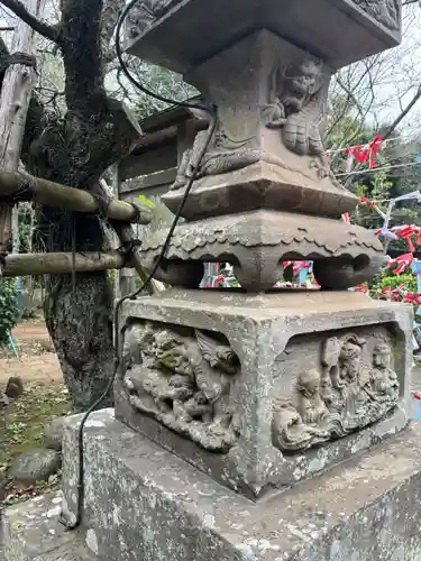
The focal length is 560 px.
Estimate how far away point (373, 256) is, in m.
1.531
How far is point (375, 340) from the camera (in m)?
1.505
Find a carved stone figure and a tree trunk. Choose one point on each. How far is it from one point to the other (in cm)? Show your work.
Carved stone figure: pixel (183, 382), depth ≈ 137.1 cm
Tree trunk: pixel (80, 233), depth ≈ 267.8 cm
Offset across the image ≈ 73.3 cm
Depth offset = 267.8 − 137.1 = 130.7 cm
Straight-line distance = √(offset across the image² + depth offset²) = √(73.3² + 130.7²) = 149.9 cm
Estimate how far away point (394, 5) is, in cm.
149.7
